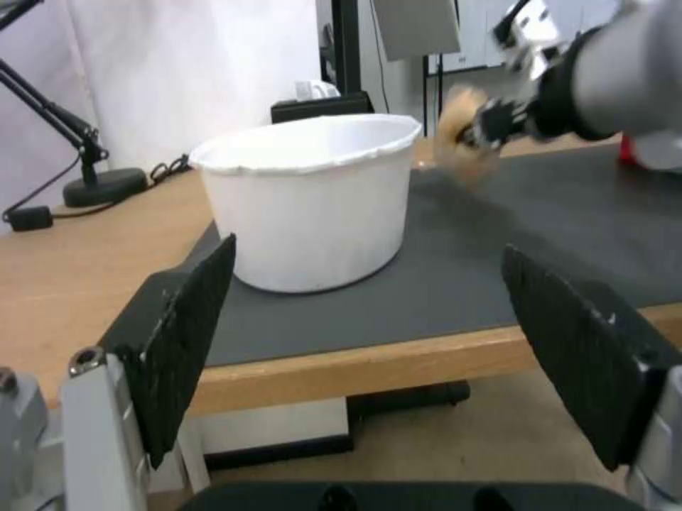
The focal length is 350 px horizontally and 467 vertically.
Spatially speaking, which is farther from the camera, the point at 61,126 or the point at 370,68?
the point at 370,68

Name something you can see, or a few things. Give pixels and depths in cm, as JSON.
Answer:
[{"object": "mat", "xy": [490, 248], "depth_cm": 36.5}]

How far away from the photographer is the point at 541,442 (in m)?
1.11

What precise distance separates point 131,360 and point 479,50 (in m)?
3.32

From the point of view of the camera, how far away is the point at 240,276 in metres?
0.34

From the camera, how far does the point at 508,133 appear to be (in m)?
0.37

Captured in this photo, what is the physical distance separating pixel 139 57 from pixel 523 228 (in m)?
0.86

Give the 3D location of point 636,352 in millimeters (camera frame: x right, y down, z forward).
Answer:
(66, 16, 76)

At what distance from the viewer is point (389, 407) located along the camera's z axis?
127.9cm

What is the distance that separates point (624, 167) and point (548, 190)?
0.16m

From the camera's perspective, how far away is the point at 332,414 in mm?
1120

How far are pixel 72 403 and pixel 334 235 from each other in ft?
0.80

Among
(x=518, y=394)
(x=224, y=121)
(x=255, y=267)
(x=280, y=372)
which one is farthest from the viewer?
(x=518, y=394)

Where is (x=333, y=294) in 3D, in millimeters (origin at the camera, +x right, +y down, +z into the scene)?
(-6, 27, 325)

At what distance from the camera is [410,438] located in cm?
117.3

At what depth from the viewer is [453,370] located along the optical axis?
0.27 metres

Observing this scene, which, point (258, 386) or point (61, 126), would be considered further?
point (61, 126)

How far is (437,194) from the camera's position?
1.658 ft
